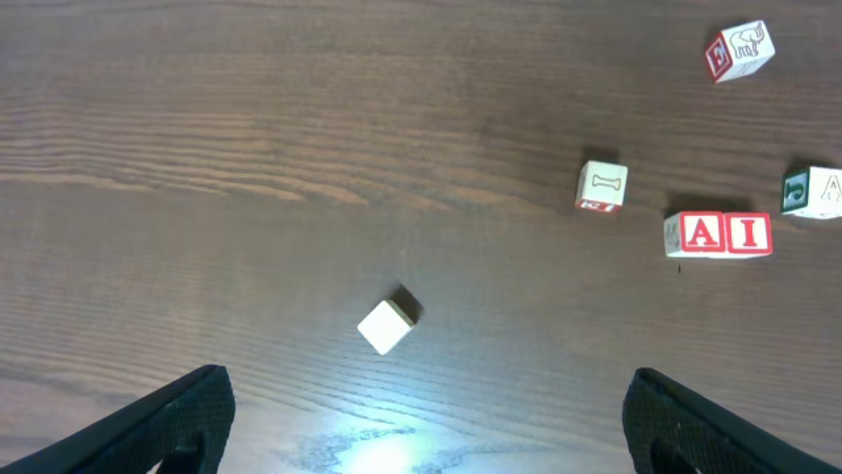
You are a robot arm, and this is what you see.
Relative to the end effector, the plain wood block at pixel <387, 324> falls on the left.
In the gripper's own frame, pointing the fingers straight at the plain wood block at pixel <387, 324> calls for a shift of 1.1 inches left and 5.2 inches down.
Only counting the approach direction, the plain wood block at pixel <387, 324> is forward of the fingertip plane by 7.6 inches.
